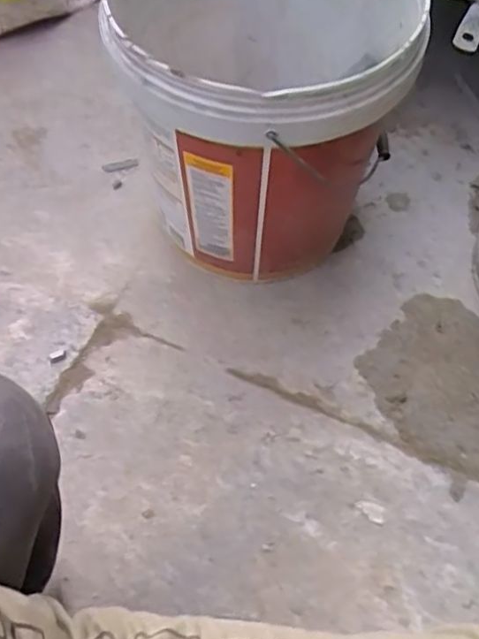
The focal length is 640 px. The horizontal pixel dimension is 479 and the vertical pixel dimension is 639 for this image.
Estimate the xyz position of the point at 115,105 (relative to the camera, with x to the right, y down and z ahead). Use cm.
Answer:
(-18.5, -31.9, 93.8)

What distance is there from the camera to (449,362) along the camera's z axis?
0.76 m

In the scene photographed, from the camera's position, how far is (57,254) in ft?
2.70

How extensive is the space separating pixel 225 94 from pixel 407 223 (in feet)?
1.40

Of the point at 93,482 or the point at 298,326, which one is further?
the point at 298,326

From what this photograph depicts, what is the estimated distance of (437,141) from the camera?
93.8cm

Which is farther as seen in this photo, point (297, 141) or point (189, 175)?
point (189, 175)

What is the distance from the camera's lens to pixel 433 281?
81.7 centimetres

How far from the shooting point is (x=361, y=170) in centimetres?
70.9

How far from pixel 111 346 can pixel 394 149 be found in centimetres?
50.2

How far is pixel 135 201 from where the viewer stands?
850 mm

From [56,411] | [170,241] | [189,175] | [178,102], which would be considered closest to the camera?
[178,102]

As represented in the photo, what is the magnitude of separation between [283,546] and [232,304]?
29.5 centimetres

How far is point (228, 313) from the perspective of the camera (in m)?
0.80

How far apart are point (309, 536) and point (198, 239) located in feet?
1.14

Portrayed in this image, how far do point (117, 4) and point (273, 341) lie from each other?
0.41 meters

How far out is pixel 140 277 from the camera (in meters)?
0.80

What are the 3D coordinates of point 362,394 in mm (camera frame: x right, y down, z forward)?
(142, 86, 735)

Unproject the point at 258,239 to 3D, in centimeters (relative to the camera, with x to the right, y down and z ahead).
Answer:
(2.1, -9.1, 71.6)

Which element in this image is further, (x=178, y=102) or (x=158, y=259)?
(x=158, y=259)

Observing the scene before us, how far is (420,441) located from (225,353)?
0.24 m

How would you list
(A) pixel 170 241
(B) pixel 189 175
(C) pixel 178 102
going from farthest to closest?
1. (A) pixel 170 241
2. (B) pixel 189 175
3. (C) pixel 178 102

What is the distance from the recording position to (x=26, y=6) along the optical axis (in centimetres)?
99.0
